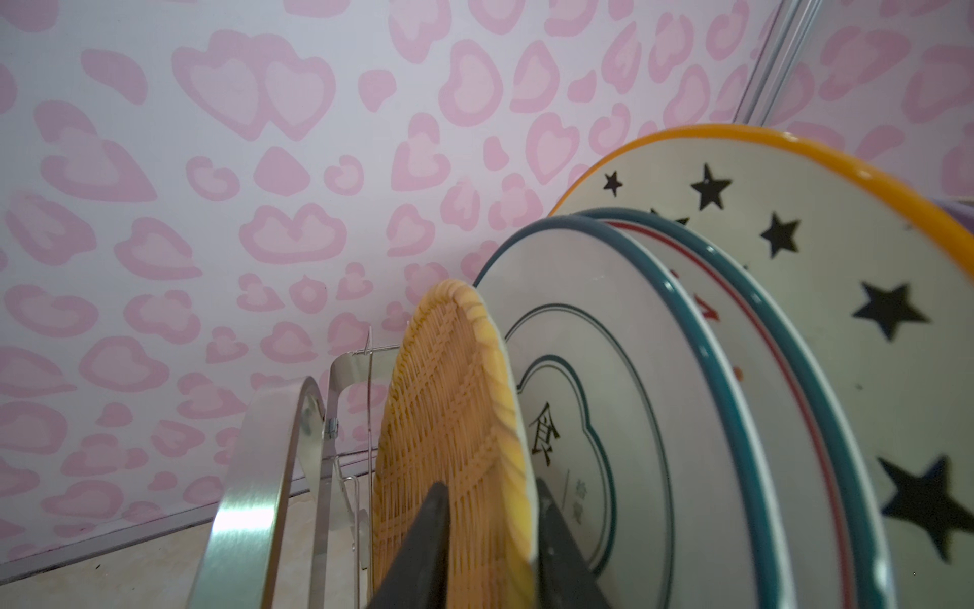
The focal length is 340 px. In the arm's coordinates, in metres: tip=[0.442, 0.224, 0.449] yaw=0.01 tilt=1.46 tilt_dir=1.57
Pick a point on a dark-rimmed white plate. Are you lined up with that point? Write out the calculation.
Dark-rimmed white plate: at (605, 342)
Where the gripper would land if lowered vertically: (485, 500)
Error right in the image ≈ 0.038 m
Error up in the image ≈ 0.037 m
Image right, in the arm's axes = (cos(yaw), sin(yaw)) = (cos(0.01), sin(0.01)) = (1.000, 0.010)
Image up, in the arm's axes = (-sin(yaw), cos(yaw)) = (-0.010, 1.000)
Move = error right × image right + error up × image up = 0.038 × (1.000, 0.010) + 0.037 × (-0.010, 1.000) = (0.038, 0.037) m
New position = tip + move = (0.442, 0.224) + (0.038, 0.037) = (0.480, 0.261) m
Length of the move = √(0.038² + 0.037²) = 0.053 m
Lined up (within 0.02 m)? 0.053 ≥ 0.02, so no
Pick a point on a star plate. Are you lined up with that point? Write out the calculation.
Star plate: at (816, 237)
Where the gripper would land if lowered vertically: (485, 500)
Error right in the image ≈ 0.086 m
Error up in the image ≈ 0.033 m
Image right, in the arm's axes = (cos(yaw), sin(yaw)) = (cos(0.01), sin(0.01)) = (1.000, 0.010)
Image up, in the arm's axes = (-sin(yaw), cos(yaw)) = (-0.010, 1.000)
Move = error right × image right + error up × image up = 0.086 × (1.000, 0.010) + 0.033 × (-0.010, 1.000) = (0.086, 0.034) m
New position = tip + move = (0.442, 0.224) + (0.086, 0.034) = (0.528, 0.258) m
Length of the move = √(0.086² + 0.034²) = 0.092 m
Lined up (within 0.02 m)? 0.092 ≥ 0.02, so no
